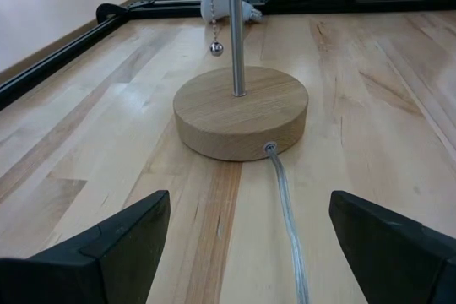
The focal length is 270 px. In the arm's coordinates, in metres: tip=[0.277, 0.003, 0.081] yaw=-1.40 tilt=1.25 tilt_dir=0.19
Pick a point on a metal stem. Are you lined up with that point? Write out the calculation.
Metal stem: pixel (237, 40)
Spot straight below the gripper: (250, 303)
Offset right in the picture ~ 0.000 m
Offset up in the picture ~ 0.188 m
Picture right, in the arm's axes = (cos(yaw), sin(yaw)) = (cos(-1.40), sin(-1.40)) = (0.170, -0.985)
Picture up, in the arm's axes = (-sin(yaw), cos(yaw)) = (0.985, 0.170)
Move = offset right * picture right + offset up * picture up = 0.000 * (0.170, -0.985) + 0.188 * (0.985, 0.170) = (0.185, 0.032) m
Target = tip + move = (0.277, 0.003) + (0.185, 0.032) = (0.462, 0.035) m
Distance to move = sqrt(0.185**2 + 0.032**2) = 0.188 m
Lined up (within 0.02 m)? 0.188 >= 0.02, so no
